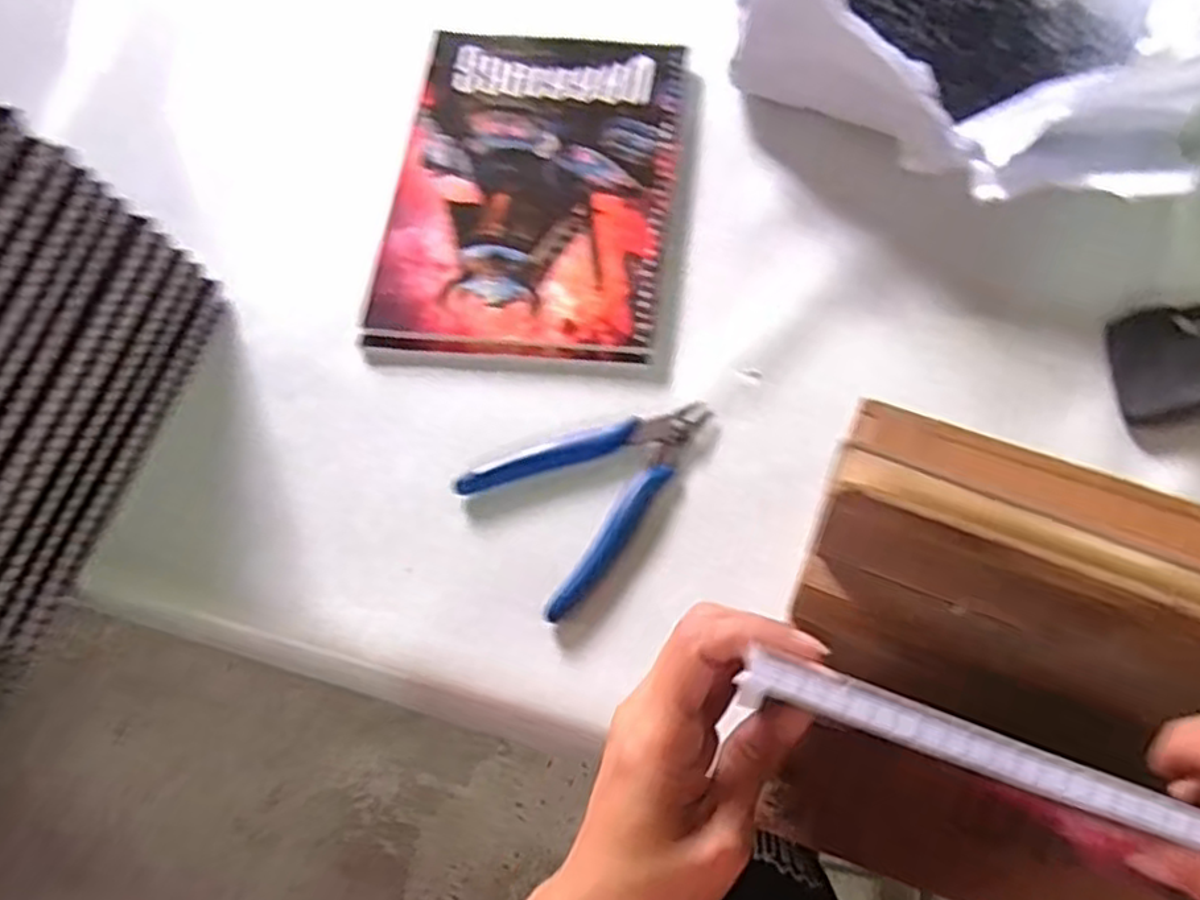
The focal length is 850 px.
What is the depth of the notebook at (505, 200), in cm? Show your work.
Edges: (525, 37), (525, 362)
True size parallel to the image plane ~ 17.4 cm
Size in pixels = 362 - 37 = 325 px
Distance = focal length * true size / size in pixels = 850 * 17.4 / 325 = 45.5 cm
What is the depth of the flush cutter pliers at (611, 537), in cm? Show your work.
Edges: (704, 404), (547, 622)
True size parallel to the image plane ~ 12.6 cm
Size in pixels = sqrt((704 - 547)**2 + (622 - 404)**2) = 269 px
Distance = focal length * true size / size in pixels = 850 * 12.6 / 269 = 39.8 cm
